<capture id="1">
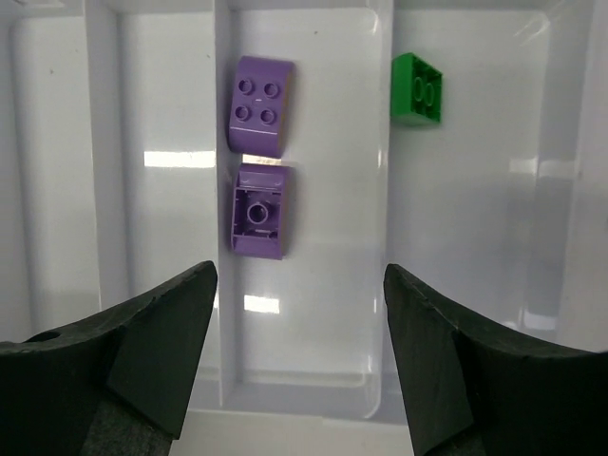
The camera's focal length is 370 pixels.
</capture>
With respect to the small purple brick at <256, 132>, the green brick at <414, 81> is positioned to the right in the frame.
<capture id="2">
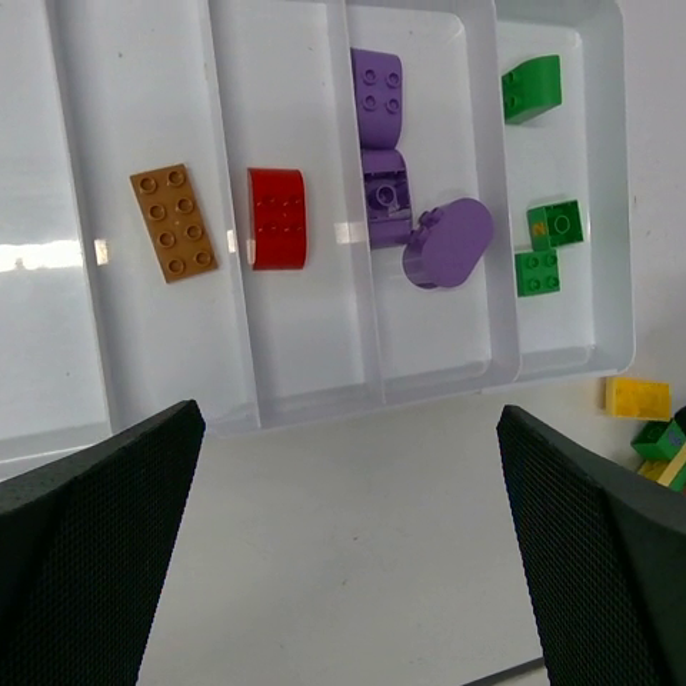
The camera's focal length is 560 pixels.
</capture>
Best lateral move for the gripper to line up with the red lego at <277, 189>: left.
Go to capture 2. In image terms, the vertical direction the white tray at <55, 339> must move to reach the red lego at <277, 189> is up.
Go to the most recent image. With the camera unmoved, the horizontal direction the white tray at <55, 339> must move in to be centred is right.
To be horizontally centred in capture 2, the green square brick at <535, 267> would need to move left.
